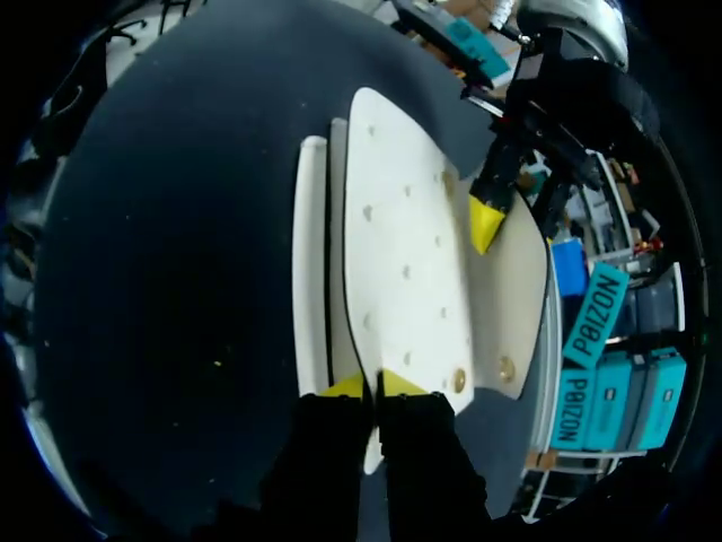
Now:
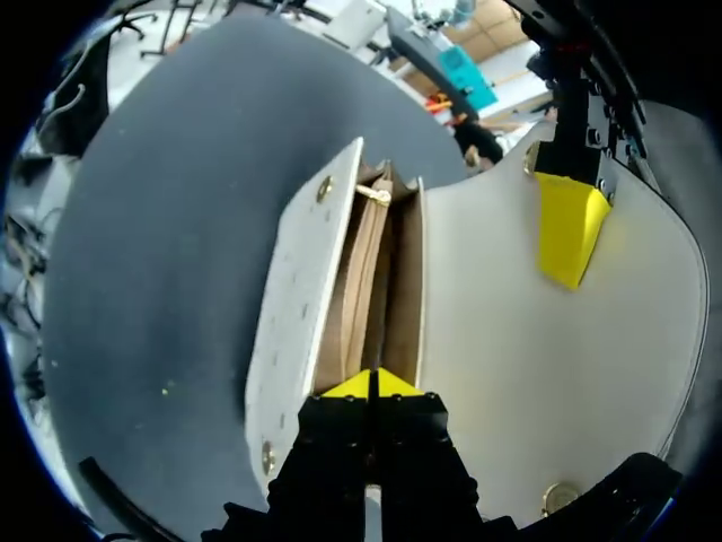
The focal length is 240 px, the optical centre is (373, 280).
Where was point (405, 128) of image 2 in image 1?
[443, 85]
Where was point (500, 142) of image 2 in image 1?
hidden
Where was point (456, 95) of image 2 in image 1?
[469, 64]
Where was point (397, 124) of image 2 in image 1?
[436, 81]
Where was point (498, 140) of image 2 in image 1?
hidden
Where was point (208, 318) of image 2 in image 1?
[286, 248]
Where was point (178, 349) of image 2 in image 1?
[241, 293]
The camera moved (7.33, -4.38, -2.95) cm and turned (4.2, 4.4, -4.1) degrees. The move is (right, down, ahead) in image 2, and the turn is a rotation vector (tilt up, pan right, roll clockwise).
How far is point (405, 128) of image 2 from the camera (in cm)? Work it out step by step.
Match in image 1: (443, 85)
Lens distortion: too large to triangulate
Depth by eye: about 41.0 cm
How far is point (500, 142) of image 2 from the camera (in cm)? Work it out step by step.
Match in image 1: hidden, so can't triangulate
Depth by eye: about 150.0 cm
